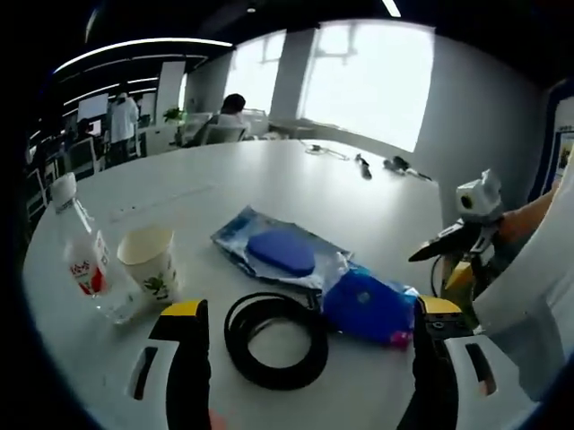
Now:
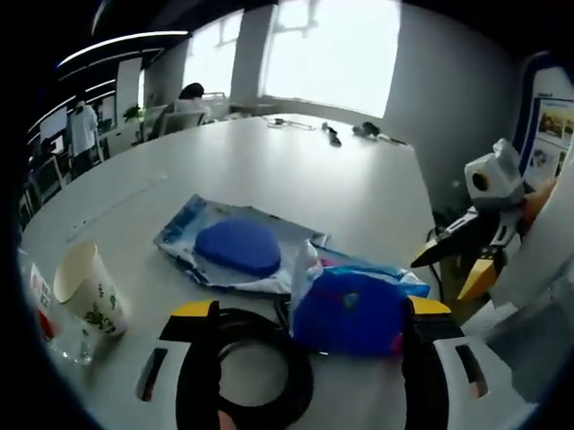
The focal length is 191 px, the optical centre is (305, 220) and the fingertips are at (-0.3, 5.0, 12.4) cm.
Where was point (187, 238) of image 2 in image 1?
[240, 239]
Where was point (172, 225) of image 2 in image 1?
[228, 227]
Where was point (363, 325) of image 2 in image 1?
[372, 315]
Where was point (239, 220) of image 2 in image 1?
[284, 232]
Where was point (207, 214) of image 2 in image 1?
[257, 223]
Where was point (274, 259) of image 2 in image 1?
[310, 264]
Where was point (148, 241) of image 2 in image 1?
[205, 236]
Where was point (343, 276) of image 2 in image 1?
[361, 277]
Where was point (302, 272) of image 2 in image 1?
[331, 276]
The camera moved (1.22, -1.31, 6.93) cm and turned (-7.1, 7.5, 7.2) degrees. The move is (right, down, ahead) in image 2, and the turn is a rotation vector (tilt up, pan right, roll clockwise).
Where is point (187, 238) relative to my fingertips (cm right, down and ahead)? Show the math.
Same point in image 1: (240, 239)
Lens distortion: too large to triangulate
Estimated depth ≈ 21.0 cm
Right of the camera ≈ -15.1 cm
Down from the camera ≈ 2.3 cm
Offset = (right, down, depth) − fingertips = (-15.1, 2.3, 21.0) − (-0.3, 5.0, 12.4) = (-14.8, -2.7, 8.6) cm
Would closing now pinch that exact spot? no
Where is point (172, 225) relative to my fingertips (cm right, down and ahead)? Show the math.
Same point in image 1: (228, 227)
Lens distortion: too large to triangulate
Estimated depth ≈ 20.9 cm
Right of the camera ≈ -17.7 cm
Down from the camera ≈ 0.6 cm
Offset = (right, down, depth) − fingertips = (-17.7, 0.6, 20.9) − (-0.3, 5.0, 12.4) = (-17.4, -4.4, 8.5) cm
Would closing now pinch that exact spot? no
